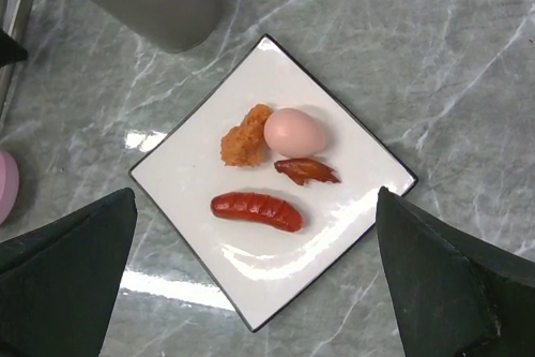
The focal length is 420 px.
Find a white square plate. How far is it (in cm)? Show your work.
Position in the image: (325, 246)
Edges: (195, 254), (345, 105)
Apparent size = sqrt((345 - 195)^2 + (254 - 105)^2) = 211 px
Real size: about 21.5 cm
Distance from the camera = focal length * real size / apparent size = 420 * 21.5 / 211 = 42.8 cm
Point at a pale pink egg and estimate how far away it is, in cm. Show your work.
Position in the image: (294, 132)
Edges: (288, 158), (305, 113)
Apparent size = sqrt((305 - 288)^2 + (158 - 113)^2) = 48 px
Real size: about 4.6 cm
Distance from the camera = focal length * real size / apparent size = 420 * 4.6 / 48 = 40.2 cm
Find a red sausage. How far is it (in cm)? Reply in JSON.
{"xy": [256, 209], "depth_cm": 40.8}
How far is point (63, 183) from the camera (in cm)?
50.7
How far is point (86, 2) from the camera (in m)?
0.536
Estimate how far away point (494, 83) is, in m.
0.401
